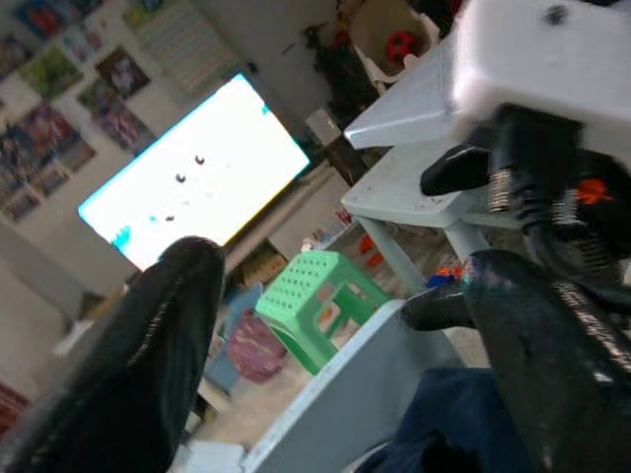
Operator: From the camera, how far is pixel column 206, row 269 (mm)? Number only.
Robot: 86
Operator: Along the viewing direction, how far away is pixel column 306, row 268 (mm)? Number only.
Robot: 1127
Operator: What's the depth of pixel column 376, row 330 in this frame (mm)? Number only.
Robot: 440
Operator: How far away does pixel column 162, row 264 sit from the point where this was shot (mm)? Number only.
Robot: 79
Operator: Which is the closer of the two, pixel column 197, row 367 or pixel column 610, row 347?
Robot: pixel column 610, row 347
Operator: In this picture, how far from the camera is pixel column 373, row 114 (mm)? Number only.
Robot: 893
